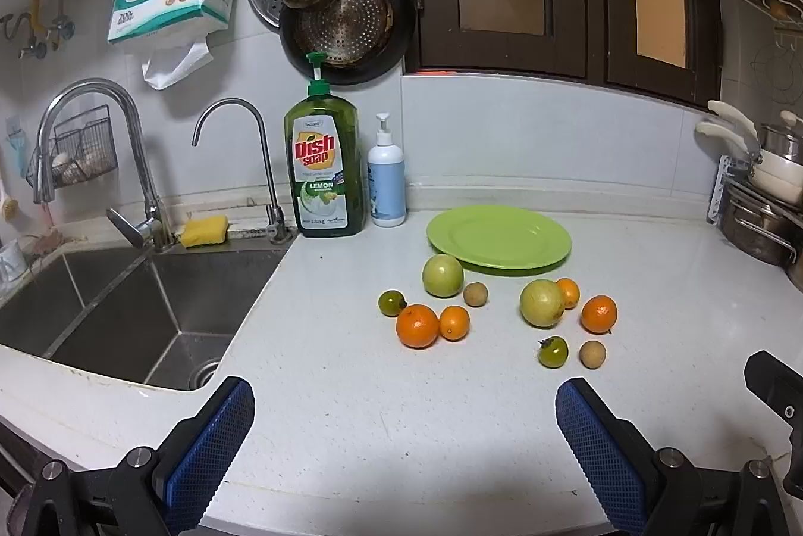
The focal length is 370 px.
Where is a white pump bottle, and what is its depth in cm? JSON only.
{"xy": [387, 184], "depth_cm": 57.0}
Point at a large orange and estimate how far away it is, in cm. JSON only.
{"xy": [417, 326], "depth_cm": 34.1}
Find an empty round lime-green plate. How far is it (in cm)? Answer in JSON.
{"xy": [499, 238], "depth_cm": 55.3}
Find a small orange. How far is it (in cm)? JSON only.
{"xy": [568, 292], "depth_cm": 38.6}
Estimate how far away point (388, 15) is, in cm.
47.0
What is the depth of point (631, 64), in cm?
56.3
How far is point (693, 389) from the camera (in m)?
0.27
